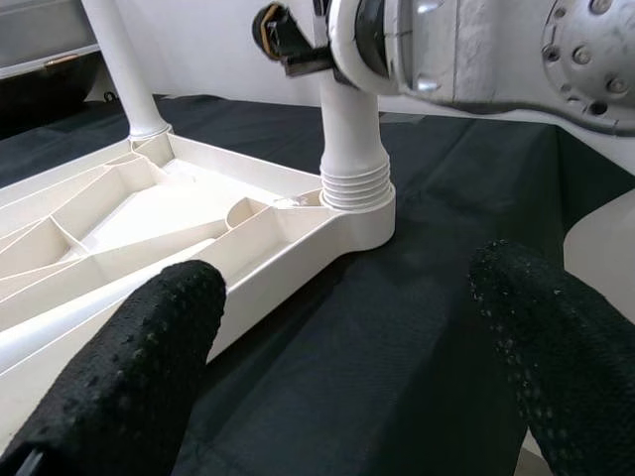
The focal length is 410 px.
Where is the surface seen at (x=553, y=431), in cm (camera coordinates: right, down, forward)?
(4.0, 3.4, 6.9)

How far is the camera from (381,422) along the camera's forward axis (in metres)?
0.193

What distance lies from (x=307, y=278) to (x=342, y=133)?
96 millimetres

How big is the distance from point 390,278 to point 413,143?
0.769ft

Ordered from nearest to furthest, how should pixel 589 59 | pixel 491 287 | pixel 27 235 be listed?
pixel 491 287, pixel 589 59, pixel 27 235

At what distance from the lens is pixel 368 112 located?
0.809ft

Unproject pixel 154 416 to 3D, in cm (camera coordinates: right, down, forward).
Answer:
(-2.7, 2.9, 6.5)

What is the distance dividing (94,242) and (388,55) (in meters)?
0.305

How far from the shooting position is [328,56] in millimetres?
214

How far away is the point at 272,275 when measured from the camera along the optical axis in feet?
0.805

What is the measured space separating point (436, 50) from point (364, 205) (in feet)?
0.395

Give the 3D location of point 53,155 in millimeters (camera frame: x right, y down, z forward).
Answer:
(-403, -121, 606)

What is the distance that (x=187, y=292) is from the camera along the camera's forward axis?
3.19 inches

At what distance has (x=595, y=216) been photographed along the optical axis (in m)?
0.472

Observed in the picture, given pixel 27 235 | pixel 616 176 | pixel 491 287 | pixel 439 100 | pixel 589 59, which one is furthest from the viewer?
pixel 616 176

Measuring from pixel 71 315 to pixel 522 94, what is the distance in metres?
0.259

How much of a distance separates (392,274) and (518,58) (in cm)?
15.6

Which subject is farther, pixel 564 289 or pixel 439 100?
pixel 439 100

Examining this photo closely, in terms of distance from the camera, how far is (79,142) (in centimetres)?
64.1

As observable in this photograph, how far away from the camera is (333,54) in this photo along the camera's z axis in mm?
201

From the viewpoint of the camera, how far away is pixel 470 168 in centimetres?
38.3

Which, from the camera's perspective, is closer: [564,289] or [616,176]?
[564,289]

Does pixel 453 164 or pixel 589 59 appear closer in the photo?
pixel 589 59
